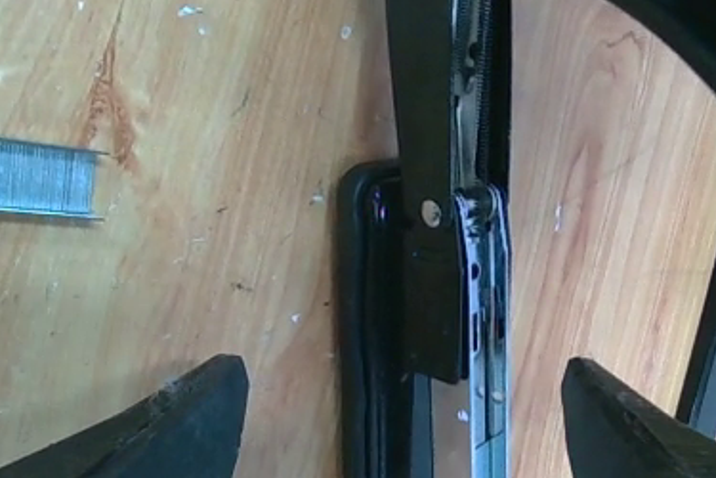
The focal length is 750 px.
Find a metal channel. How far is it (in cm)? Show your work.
Position in the image: (470, 412)
Edge pixels: (434, 443), (507, 442)
Size in pixels = √((507 - 434)² + (443 - 442)²) = 73 px
Physical size ≈ 1.9 cm
Depth = focal length · physical size / size in pixels = 750 · 1.9 / 73 = 19.5 cm
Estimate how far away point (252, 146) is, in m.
0.165
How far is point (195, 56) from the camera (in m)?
0.152
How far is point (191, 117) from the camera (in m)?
0.153
